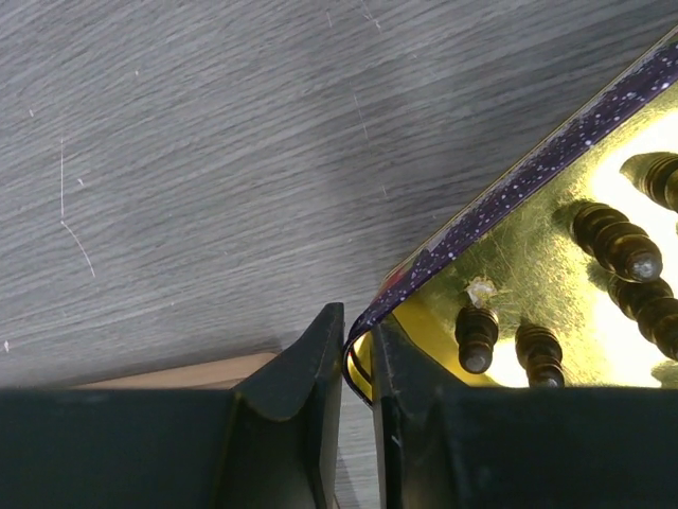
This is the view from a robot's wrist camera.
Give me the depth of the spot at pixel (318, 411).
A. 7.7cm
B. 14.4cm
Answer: A
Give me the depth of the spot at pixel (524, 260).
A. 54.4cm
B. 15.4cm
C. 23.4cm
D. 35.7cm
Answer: B
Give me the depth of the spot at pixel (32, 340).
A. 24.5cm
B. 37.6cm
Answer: A
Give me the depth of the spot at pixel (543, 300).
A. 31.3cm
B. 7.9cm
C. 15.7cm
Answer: C
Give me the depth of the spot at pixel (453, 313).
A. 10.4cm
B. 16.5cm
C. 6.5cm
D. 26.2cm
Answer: B
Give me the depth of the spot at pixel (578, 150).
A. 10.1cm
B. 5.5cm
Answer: A
